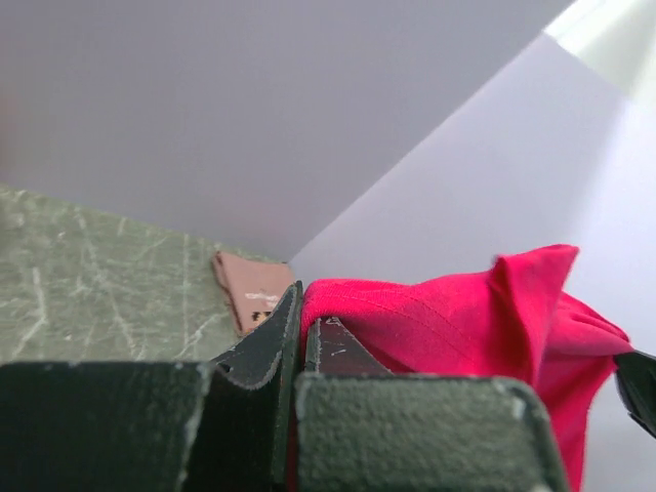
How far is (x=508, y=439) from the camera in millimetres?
30

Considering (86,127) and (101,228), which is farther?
(101,228)

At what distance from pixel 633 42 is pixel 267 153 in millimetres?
815

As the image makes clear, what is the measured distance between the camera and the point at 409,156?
105.6 centimetres

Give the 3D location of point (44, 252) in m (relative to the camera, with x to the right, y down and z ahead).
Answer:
(-0.454, 0.006, 0.640)

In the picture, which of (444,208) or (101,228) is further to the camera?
(444,208)

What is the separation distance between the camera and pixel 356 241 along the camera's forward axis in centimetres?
109.6

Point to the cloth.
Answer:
[451,317]

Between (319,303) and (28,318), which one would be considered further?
(28,318)

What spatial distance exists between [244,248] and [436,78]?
0.631m

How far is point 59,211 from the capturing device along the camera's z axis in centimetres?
71.2

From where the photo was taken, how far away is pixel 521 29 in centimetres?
88.2

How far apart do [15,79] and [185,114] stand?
0.240m

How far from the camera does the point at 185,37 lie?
611 millimetres

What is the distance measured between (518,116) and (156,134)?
2.544ft

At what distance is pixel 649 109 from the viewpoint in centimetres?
78.8

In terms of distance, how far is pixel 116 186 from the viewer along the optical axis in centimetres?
76.5

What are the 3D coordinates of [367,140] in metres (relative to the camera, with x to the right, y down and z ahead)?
(0.098, -0.258, 0.960)
